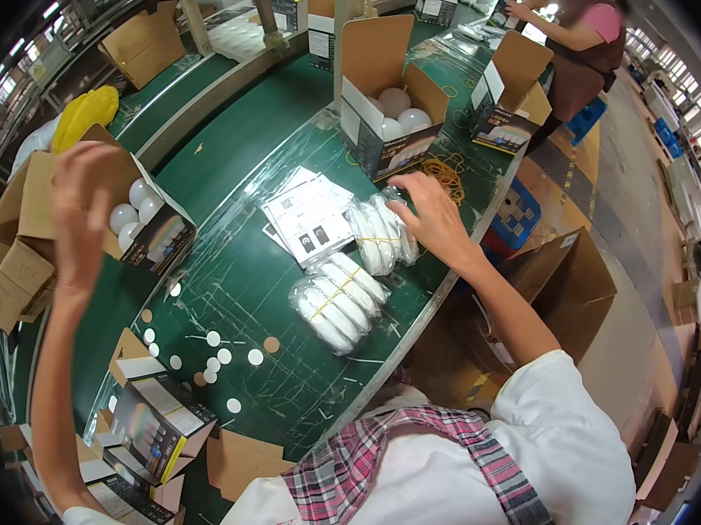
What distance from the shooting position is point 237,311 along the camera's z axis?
41.3cm

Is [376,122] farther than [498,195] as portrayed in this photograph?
No

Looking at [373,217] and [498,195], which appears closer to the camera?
[373,217]

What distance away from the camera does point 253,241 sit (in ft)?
1.457

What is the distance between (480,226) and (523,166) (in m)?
1.267

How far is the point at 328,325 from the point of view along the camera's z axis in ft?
1.204

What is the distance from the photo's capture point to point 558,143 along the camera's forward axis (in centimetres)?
138.9

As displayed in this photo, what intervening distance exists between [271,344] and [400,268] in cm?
24.7

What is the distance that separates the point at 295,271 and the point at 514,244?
0.672m

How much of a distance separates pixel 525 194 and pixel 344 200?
73.5cm

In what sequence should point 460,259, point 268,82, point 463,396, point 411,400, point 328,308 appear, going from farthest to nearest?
point 463,396
point 268,82
point 411,400
point 328,308
point 460,259

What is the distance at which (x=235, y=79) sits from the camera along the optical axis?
1.598 ft

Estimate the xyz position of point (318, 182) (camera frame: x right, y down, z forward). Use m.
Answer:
(-0.053, -0.135, 0.435)

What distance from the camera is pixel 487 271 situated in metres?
0.310

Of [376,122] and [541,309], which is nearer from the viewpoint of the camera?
[376,122]

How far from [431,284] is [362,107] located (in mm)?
302

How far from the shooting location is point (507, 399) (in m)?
0.268

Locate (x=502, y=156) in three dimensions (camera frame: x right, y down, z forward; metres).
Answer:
(0.351, -0.247, 0.517)

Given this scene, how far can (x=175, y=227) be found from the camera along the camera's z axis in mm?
385

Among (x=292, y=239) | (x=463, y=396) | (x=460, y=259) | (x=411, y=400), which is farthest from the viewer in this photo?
(x=463, y=396)

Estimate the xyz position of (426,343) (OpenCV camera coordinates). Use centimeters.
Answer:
(32.6, 34.5, 108.0)

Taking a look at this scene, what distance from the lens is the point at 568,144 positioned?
139.4 centimetres

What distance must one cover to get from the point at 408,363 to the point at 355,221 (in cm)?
87.8
